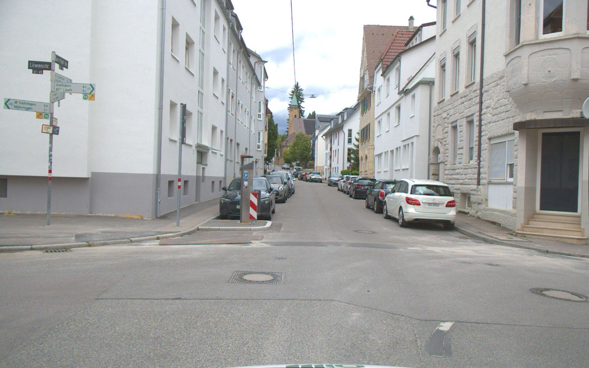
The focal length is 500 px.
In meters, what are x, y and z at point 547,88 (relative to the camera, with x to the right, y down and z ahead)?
(7.07, -2.51, 14.10)

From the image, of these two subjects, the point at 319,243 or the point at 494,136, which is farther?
the point at 494,136

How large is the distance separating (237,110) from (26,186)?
66.1 ft

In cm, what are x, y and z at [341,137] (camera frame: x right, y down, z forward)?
(667, -658, 7809)

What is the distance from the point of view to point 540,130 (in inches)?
601

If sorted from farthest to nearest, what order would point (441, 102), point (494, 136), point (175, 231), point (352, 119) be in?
point (352, 119) → point (441, 102) → point (494, 136) → point (175, 231)

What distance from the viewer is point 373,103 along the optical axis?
51636 mm

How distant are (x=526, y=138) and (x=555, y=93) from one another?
1.52 m

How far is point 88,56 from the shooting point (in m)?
15.0

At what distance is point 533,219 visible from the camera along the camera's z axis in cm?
1501

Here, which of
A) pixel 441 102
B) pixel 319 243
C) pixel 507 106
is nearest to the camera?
pixel 319 243

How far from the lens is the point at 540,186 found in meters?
15.3

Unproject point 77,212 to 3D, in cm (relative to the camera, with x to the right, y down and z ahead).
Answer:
(-682, 94, 1524)

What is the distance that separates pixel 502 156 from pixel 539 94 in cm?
344

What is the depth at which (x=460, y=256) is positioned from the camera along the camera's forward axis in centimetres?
1043

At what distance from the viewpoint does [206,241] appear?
11.0 metres

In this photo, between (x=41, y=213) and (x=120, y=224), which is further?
(x=41, y=213)

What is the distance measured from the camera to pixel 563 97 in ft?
45.7

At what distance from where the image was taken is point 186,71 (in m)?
19.0

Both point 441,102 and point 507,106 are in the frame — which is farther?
point 441,102

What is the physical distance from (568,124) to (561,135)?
1318mm

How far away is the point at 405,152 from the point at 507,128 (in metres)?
16.9

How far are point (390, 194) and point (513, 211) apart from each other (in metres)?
4.48
